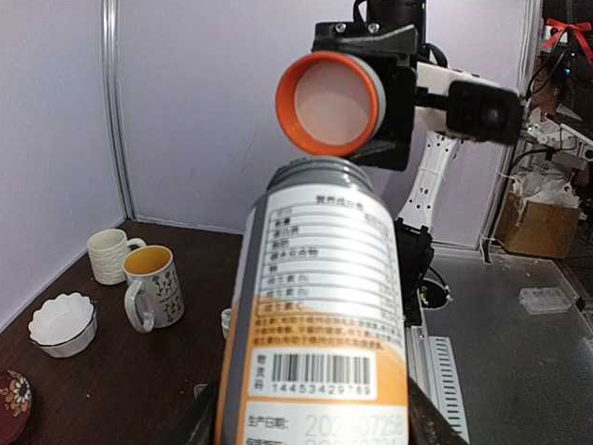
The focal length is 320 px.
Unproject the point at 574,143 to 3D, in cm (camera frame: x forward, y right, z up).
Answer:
(55.0, 67.0, 19.9)

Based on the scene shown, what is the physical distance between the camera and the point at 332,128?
145mm

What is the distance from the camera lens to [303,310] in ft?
0.225

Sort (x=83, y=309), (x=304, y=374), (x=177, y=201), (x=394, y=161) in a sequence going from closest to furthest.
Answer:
(x=304, y=374) → (x=394, y=161) → (x=83, y=309) → (x=177, y=201)

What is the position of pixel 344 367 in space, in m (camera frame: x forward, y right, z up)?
(0.061, 0.010, -0.030)

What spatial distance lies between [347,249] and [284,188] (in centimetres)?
2.8

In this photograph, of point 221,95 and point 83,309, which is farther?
point 221,95

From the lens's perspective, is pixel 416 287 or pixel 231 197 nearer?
pixel 416 287

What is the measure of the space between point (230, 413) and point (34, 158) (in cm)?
75.7

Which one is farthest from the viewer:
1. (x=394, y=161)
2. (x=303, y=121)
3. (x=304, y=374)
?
(x=394, y=161)

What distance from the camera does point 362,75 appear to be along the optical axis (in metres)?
0.125

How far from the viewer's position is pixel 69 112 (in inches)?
24.18

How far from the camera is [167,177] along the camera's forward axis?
83.8 cm

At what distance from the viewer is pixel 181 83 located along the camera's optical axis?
2.339ft

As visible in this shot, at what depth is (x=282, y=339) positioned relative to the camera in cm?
6.6

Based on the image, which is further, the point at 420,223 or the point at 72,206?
the point at 72,206

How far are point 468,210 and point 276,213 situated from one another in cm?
76.2

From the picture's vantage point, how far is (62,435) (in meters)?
0.289

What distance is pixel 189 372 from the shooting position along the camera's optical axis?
423mm

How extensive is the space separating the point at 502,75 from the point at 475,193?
0.293 metres

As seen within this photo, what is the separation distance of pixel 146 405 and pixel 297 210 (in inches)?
17.04

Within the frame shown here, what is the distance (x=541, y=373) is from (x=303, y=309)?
57.5 cm

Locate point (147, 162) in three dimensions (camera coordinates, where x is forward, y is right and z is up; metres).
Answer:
(0.829, -0.422, 0.173)
